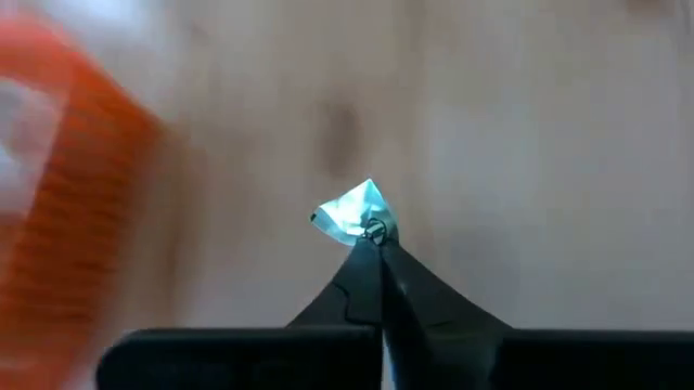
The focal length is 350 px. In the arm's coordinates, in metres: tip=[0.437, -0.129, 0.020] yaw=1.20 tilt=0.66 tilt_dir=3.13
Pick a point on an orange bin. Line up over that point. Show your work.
Orange bin: at (78, 139)
Where the gripper would land: (389, 262)
Offset right in the picture: about -0.103 m
Offset up in the picture: about 0.041 m
Picture right, in the arm's axes = (cos(yaw), sin(yaw)) = (cos(1.20), sin(1.20)) = (0.362, 0.932)
Picture up, in the arm's axes = (-sin(yaw), cos(yaw)) = (-0.932, 0.362)
Move = offset right * picture right + offset up * picture up = -0.103 * (0.362, 0.932) + 0.041 * (-0.932, 0.362) = (-0.075, -0.081) m
Goal = tip + move = (0.437, -0.129) + (-0.075, -0.081) = (0.362, -0.210) m
Length of the move = sqrt((-0.075)^2 + (-0.081)^2) = 0.110 m
Lined up to begin with (within 0.02 m)? 0.110 >= 0.02, so no
